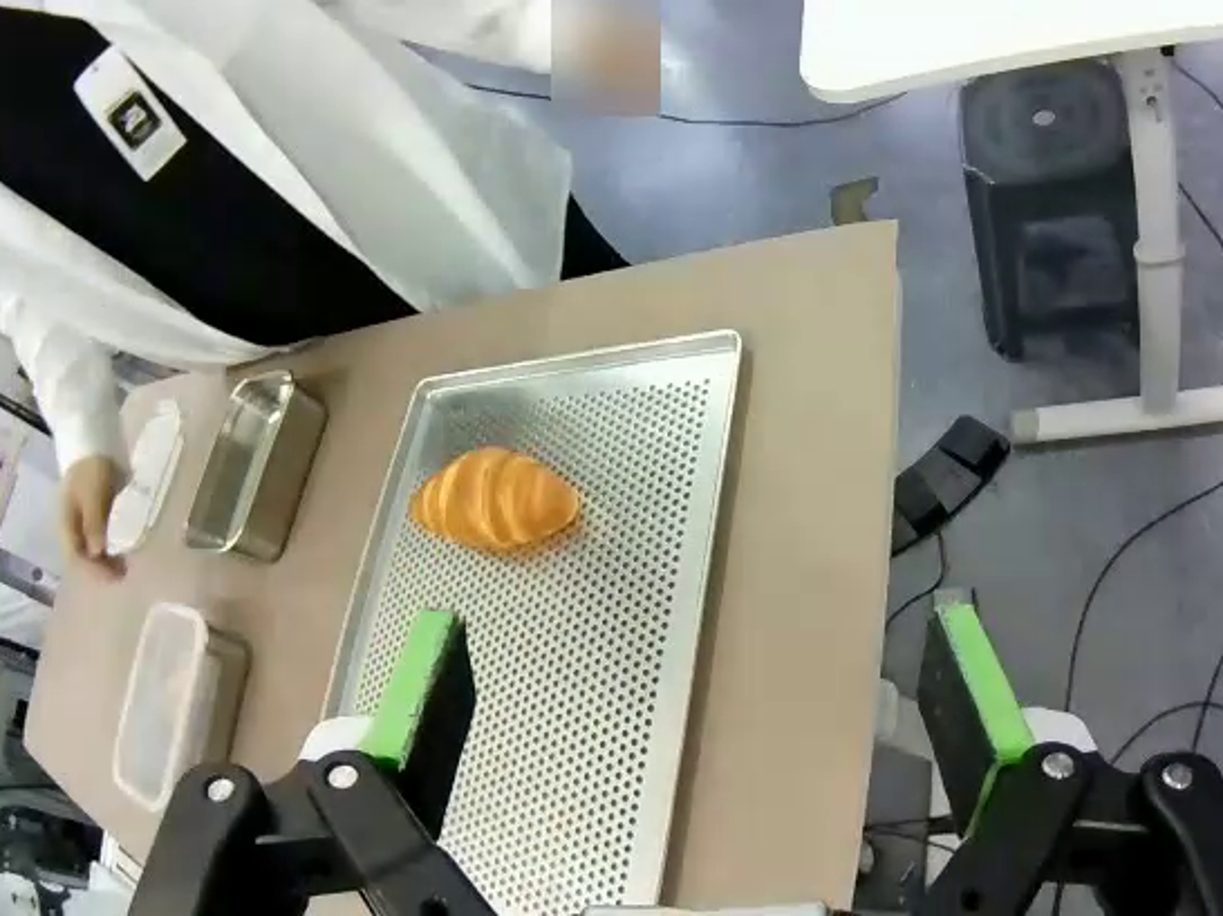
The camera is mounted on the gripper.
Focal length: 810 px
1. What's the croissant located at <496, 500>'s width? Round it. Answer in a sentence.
I'd estimate 3 inches.
